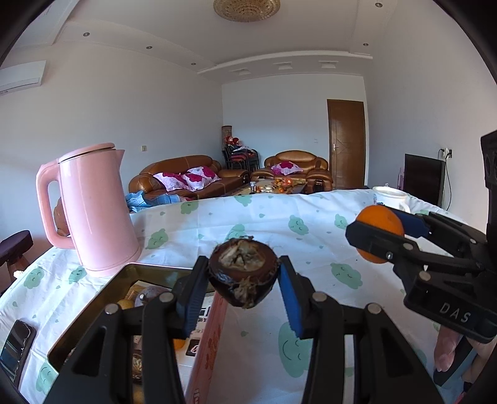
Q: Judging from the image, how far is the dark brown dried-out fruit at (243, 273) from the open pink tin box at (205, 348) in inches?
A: 3.6 inches
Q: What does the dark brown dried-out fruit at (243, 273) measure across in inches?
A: 1.6 inches
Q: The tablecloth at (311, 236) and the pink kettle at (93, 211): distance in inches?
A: 16.5 inches
